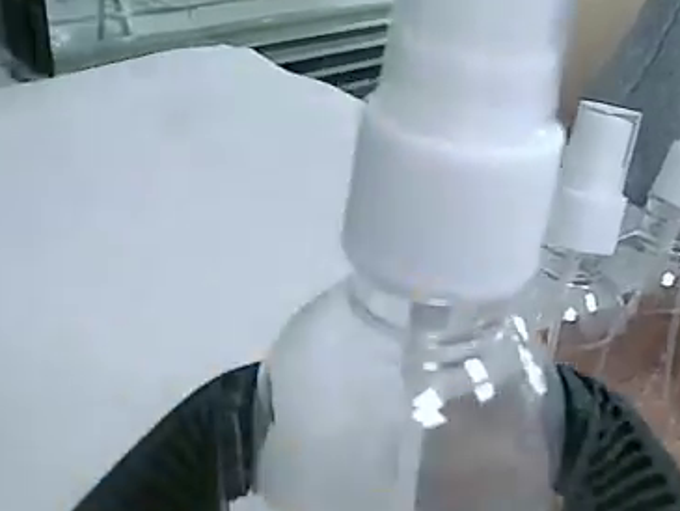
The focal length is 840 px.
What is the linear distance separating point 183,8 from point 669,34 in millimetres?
480

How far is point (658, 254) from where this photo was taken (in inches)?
10.76

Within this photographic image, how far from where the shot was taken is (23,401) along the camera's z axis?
0.332 meters

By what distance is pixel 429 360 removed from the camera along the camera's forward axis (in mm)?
103

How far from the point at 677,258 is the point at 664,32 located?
29.8 centimetres

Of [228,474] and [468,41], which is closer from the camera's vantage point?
[468,41]

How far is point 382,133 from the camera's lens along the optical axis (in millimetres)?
88

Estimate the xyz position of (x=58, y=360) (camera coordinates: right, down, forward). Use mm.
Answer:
(-114, 43, 355)

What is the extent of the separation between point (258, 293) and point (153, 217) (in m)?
0.092

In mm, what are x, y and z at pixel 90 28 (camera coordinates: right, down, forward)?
(-211, -193, 740)

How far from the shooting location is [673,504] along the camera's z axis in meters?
0.093

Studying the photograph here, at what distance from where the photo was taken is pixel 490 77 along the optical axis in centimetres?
8.1

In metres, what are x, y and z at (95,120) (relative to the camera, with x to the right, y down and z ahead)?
(-0.158, -0.088, 0.566)

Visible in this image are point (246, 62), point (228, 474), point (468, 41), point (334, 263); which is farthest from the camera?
point (246, 62)

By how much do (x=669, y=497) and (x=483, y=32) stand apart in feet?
0.186

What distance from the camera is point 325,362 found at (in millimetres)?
109

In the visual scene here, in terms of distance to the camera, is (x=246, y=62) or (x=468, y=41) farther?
(x=246, y=62)

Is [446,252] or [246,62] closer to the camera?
[446,252]

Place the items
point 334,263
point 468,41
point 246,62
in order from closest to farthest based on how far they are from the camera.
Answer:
point 468,41, point 334,263, point 246,62

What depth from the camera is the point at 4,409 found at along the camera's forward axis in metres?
0.328

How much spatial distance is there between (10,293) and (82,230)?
0.208 ft

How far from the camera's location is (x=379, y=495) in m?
0.107

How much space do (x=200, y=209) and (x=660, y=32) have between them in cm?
31.0
